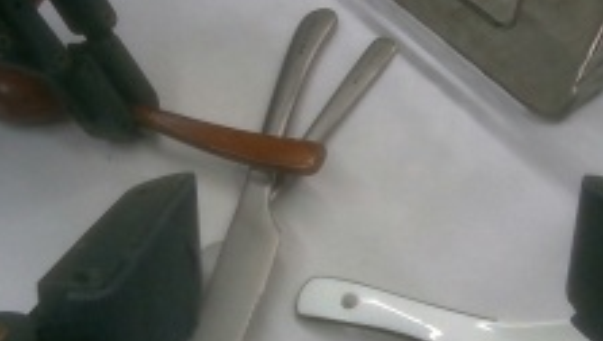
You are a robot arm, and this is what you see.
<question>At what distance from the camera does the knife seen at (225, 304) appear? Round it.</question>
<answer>Around 20 centimeters</answer>
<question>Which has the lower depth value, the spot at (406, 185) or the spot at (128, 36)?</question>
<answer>The spot at (406, 185)</answer>
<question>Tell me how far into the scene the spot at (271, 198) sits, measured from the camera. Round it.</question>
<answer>Around 23 centimeters</answer>
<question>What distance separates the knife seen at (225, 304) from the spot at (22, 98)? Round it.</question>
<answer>Around 13 centimeters</answer>
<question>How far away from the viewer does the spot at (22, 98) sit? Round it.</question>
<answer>Around 26 centimeters</answer>
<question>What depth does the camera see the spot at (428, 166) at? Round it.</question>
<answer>Around 25 centimeters</answer>
